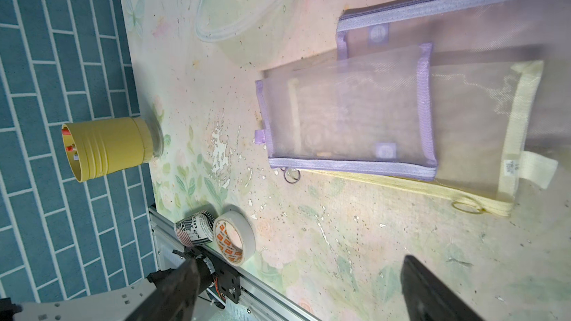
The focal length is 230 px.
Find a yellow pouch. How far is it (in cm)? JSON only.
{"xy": [477, 135], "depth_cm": 20.2}
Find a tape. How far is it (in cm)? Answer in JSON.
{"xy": [225, 242], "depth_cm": 44.0}
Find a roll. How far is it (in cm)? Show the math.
Position in the image: (194, 227)
Edges: (191, 215), (202, 244)
Apparent span = √((202 - 191)² + (244 - 215)²) = 31 px
True span ≈ 6.2 cm
Distance = focal length × true span / apparent span = 230 × 6.2 / 31 = 46.0 cm
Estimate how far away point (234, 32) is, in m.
0.354
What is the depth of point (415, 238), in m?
0.250
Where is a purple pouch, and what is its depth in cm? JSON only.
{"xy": [346, 114], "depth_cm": 27.0}
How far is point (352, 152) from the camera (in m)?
0.275
